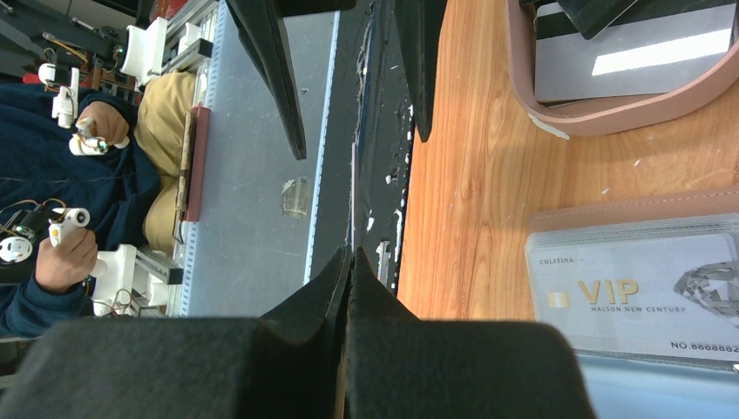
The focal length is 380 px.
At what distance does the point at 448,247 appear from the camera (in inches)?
11.19

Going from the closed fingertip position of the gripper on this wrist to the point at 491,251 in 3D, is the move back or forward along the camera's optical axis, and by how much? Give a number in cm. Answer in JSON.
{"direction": "forward", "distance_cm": 11.0}

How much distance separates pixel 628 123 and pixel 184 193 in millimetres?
610

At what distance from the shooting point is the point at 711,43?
17.2cm

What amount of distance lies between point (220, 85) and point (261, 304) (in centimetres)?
39.6

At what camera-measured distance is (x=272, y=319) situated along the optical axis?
0.076 m

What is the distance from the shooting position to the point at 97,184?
3.032 ft

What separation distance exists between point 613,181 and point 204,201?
1.966 ft

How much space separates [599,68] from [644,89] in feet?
0.082

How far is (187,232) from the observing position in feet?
2.222

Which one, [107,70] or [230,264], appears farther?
[107,70]

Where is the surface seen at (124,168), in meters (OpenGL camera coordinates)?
(-0.630, 0.101, -0.968)

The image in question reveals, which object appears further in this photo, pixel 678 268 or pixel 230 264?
pixel 230 264

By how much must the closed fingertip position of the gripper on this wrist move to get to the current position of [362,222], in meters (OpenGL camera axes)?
(0.003, 0.006, -0.206)

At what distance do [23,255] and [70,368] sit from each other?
1009mm

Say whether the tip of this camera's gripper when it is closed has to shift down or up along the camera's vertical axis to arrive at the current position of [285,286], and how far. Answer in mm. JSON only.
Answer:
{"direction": "down", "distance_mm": 72}

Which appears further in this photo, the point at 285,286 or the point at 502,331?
the point at 285,286

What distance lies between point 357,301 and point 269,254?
396 mm

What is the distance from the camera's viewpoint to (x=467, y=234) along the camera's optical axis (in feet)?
0.898

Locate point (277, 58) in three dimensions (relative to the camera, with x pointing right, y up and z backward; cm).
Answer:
(-3.3, 5.5, -13.8)

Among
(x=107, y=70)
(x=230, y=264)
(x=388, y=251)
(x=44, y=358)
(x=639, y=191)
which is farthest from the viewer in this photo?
(x=107, y=70)

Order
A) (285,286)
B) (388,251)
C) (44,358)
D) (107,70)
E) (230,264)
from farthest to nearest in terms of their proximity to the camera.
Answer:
(107,70)
(230,264)
(285,286)
(388,251)
(44,358)

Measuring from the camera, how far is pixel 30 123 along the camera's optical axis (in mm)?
881

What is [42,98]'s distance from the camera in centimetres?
92.0

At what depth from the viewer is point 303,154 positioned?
0.518 ft

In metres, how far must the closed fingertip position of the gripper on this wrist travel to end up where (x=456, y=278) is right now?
0.150

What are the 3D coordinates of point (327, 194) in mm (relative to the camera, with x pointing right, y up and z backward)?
(-41, 14, -394)
